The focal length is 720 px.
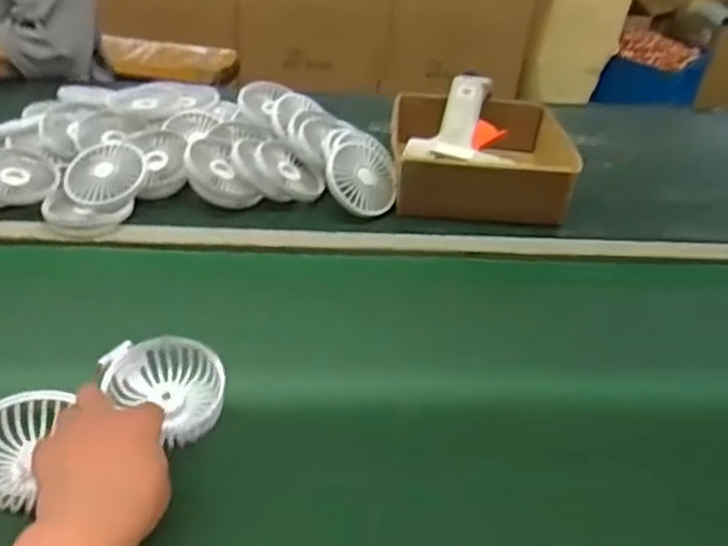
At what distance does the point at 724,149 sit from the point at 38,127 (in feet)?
2.983

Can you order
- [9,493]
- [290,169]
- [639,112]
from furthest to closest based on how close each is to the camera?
1. [639,112]
2. [290,169]
3. [9,493]

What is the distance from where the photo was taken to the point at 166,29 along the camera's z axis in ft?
9.002

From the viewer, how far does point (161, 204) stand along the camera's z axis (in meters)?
0.803

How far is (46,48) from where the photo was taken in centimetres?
105.8

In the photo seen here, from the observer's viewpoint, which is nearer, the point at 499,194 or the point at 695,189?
the point at 499,194

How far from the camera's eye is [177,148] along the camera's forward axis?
2.678ft

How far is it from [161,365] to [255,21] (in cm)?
237.6

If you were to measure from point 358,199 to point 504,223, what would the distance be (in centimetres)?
16.6

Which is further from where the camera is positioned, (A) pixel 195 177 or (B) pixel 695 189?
(B) pixel 695 189

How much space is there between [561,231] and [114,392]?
1.671ft

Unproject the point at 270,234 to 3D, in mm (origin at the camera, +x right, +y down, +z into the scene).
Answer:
(-101, -41, 776)

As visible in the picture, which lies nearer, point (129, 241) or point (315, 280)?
point (129, 241)

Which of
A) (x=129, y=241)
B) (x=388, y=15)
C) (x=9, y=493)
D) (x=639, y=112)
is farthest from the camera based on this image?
(x=388, y=15)

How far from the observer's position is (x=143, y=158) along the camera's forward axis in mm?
805

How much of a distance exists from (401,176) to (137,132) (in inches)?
12.56

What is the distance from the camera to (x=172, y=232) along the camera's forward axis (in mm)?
755

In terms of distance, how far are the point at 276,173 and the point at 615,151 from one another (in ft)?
1.552

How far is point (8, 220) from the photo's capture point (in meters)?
0.753

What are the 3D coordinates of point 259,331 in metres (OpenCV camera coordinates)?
(-0.124, 0.070, 0.853)

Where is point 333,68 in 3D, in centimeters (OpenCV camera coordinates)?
(-11.8, -80.2, 282.8)

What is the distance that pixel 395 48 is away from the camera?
2825 mm

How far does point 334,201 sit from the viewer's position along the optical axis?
0.816 metres
